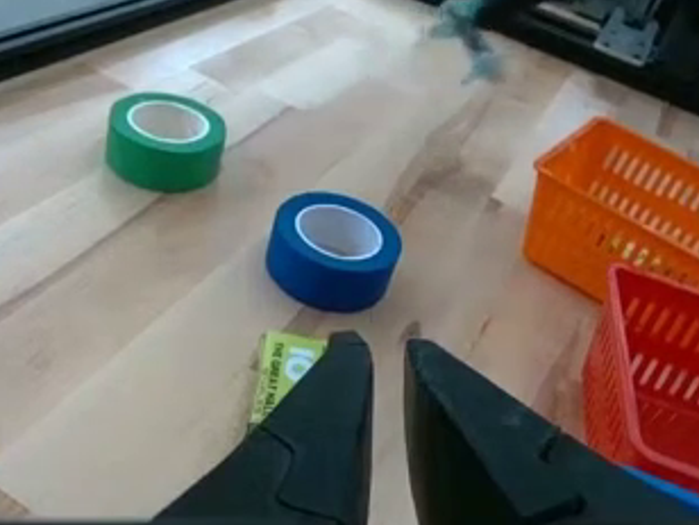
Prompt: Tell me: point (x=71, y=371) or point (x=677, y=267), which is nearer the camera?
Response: point (x=71, y=371)

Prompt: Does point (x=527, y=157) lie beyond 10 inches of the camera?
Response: Yes

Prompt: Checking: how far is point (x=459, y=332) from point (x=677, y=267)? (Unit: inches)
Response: 4.5

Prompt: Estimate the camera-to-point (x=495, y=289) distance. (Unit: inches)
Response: 15.5

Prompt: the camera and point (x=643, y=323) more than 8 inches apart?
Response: Yes

